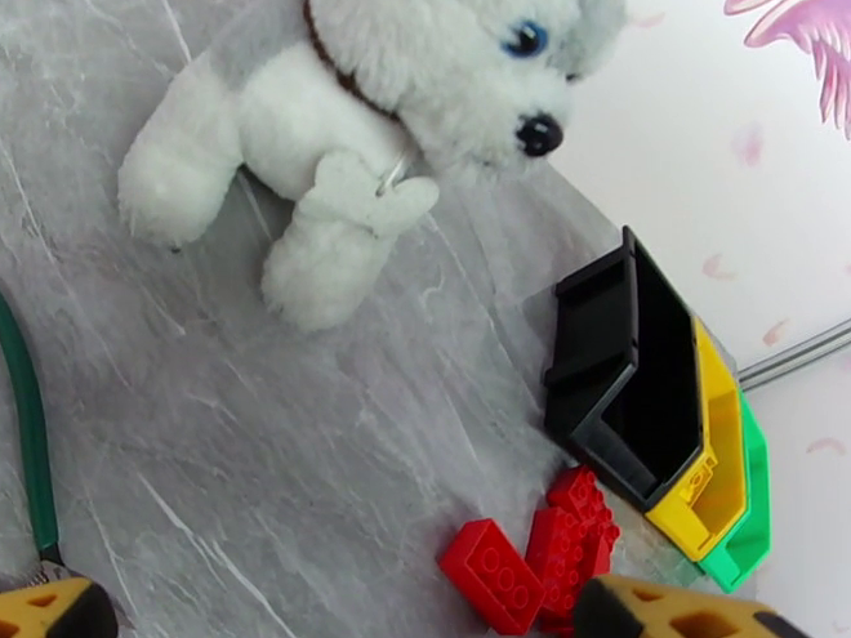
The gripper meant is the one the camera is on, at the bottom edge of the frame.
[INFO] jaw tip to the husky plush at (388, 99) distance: 14.6 centimetres
